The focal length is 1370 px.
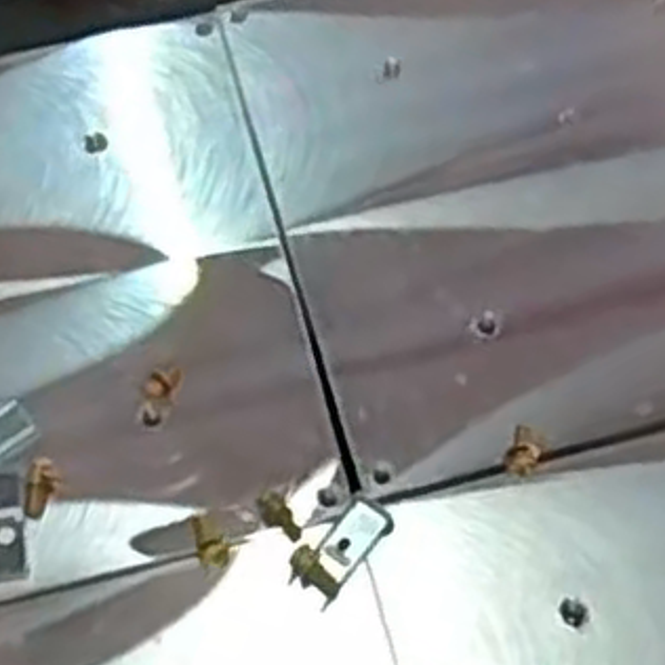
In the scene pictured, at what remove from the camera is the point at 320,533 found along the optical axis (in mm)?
300

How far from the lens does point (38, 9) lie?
0.445 m

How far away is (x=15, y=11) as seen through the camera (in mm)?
444

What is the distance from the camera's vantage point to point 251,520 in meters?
0.302

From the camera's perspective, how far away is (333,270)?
0.341 metres

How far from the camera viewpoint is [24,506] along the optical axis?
1.005 feet
